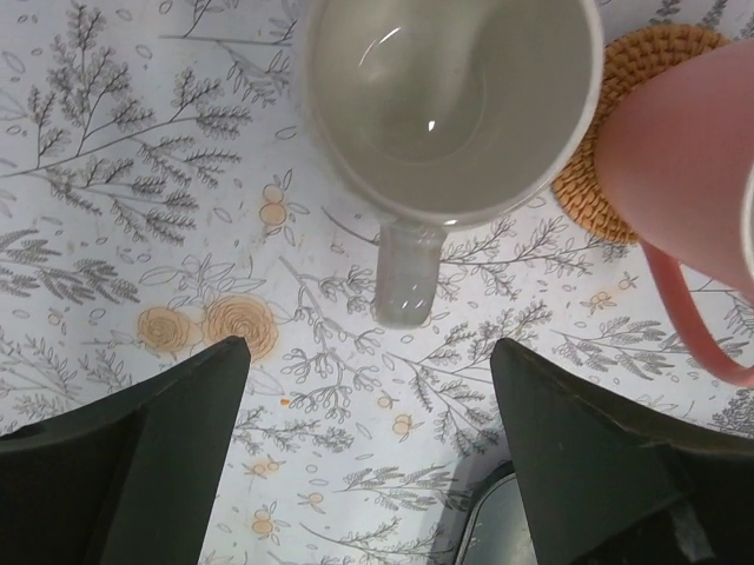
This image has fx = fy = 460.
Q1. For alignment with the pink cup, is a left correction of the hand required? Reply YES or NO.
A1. NO

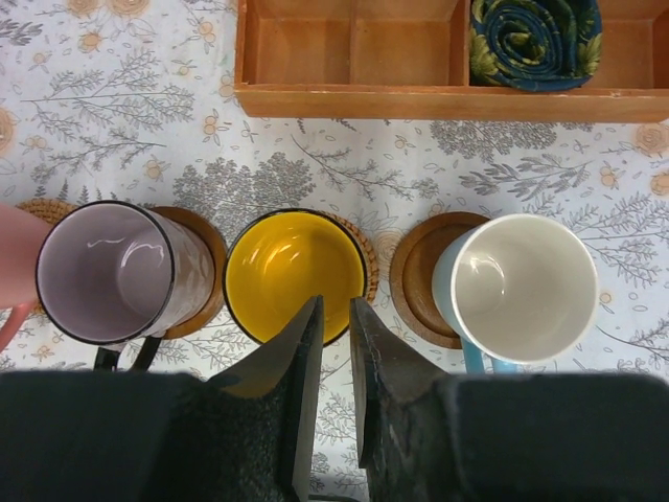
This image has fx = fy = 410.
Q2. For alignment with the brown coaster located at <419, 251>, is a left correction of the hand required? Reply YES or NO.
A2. NO

